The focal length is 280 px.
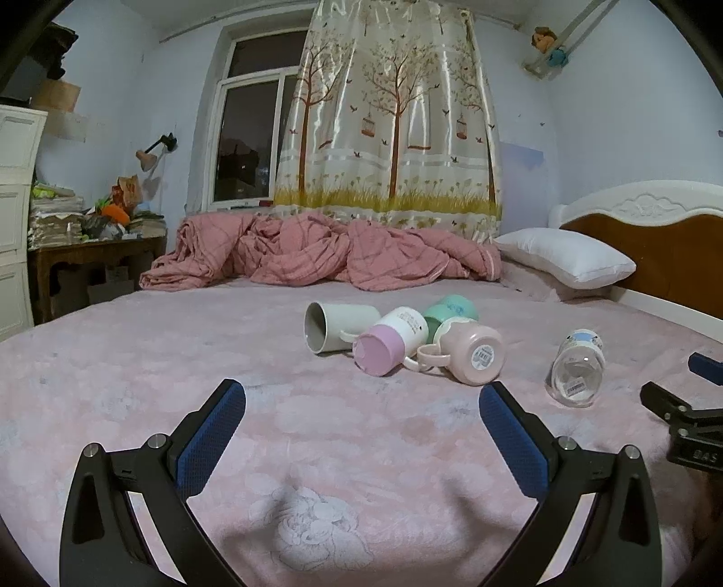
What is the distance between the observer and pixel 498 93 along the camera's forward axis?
1.154 metres

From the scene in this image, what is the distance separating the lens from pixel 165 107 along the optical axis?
1.155 m

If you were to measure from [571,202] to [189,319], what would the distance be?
5.907 feet

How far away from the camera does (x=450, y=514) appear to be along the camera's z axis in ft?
0.433

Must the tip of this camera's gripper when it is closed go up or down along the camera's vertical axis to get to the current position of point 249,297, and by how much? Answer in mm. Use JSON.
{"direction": "up", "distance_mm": 50}

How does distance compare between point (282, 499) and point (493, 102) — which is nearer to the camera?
point (282, 499)

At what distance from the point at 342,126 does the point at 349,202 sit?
403 mm

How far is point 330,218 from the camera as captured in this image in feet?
4.051

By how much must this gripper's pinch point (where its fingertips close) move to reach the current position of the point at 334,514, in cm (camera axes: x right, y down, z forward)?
(-1.6, 9.6, 0.4)

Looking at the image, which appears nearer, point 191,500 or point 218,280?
point 191,500

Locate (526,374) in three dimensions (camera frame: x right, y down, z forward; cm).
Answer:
(24.0, 10.4, 34.0)

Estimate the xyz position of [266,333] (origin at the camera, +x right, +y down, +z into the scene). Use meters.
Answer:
(-0.173, 0.057, 0.490)

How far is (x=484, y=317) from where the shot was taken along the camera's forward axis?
633mm

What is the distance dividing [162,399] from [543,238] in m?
1.204

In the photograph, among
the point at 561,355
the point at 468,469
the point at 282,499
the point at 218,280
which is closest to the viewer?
the point at 282,499

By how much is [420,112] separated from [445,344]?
51.72 inches

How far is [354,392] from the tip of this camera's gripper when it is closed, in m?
0.189

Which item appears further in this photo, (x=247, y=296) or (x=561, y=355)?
(x=247, y=296)

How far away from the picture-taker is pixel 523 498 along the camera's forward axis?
133 millimetres

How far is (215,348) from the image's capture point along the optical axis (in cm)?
39.9

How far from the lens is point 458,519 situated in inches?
5.00

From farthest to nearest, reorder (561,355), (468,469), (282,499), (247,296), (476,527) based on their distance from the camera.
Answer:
(247,296) → (561,355) → (468,469) → (282,499) → (476,527)

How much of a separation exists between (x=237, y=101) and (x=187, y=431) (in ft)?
6.556

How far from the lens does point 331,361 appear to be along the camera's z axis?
39.3 cm

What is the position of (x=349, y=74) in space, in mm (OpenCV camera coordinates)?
(-59, -1195, 1095)

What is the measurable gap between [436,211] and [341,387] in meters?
1.170

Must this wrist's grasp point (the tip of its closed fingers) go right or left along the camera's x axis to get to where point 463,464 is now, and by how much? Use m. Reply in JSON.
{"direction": "right", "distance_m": 0.082}
